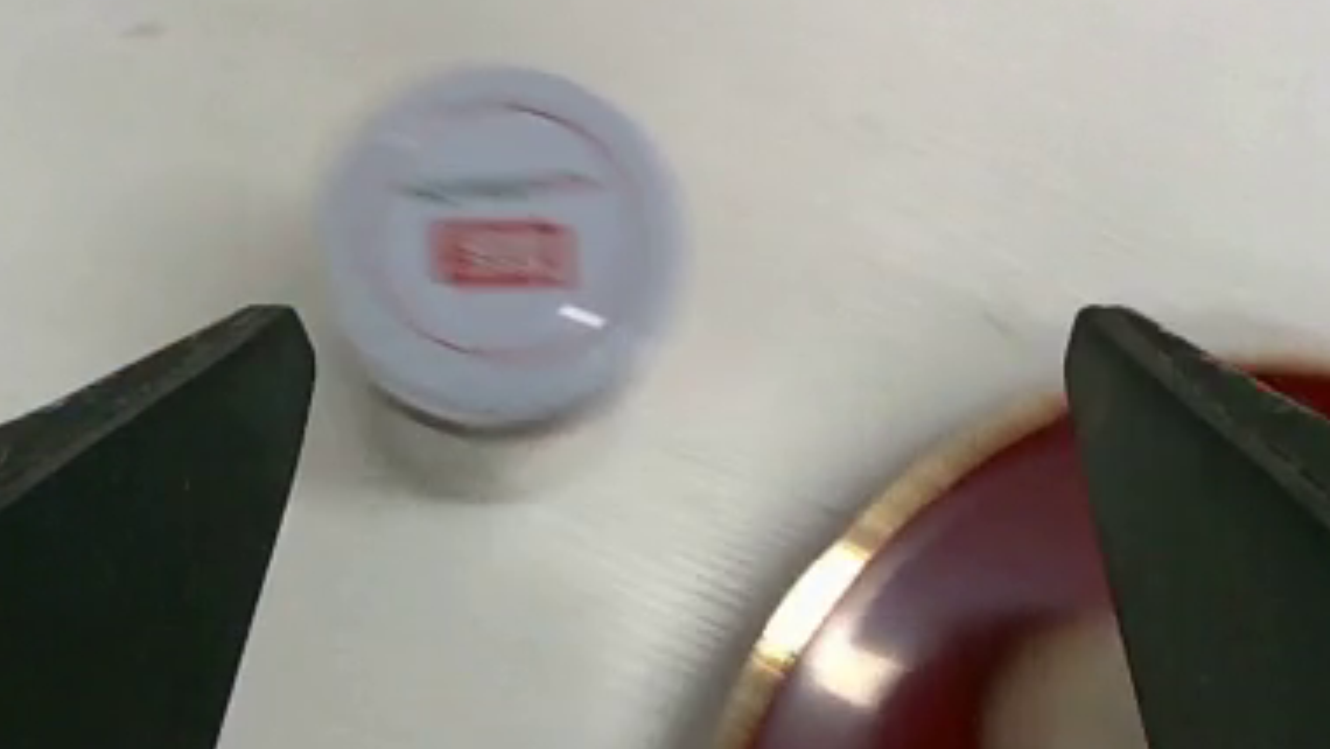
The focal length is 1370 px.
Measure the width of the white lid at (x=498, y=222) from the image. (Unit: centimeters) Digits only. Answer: 5.7
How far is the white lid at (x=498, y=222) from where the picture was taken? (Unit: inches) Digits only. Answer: 9.0
